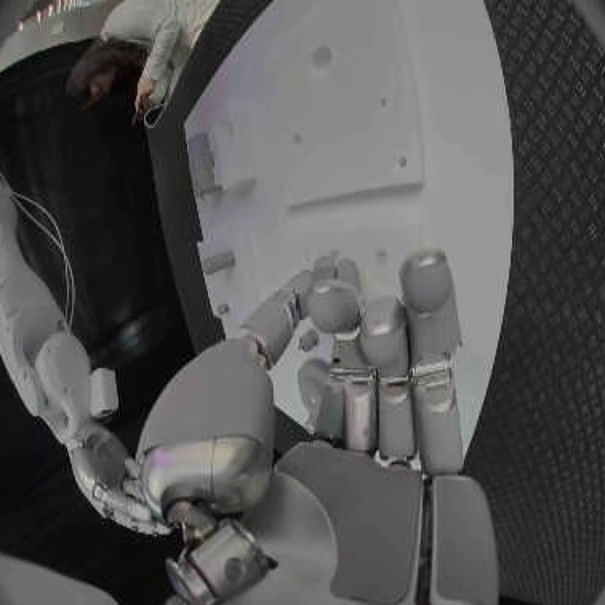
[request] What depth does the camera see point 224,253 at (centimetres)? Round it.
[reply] About 24cm.
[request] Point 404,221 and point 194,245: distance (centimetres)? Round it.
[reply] About 38cm.
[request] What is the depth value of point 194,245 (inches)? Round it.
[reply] About 15in.
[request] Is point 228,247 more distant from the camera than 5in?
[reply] Yes.
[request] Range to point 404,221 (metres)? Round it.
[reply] About 0.12m.
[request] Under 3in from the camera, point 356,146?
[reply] No.
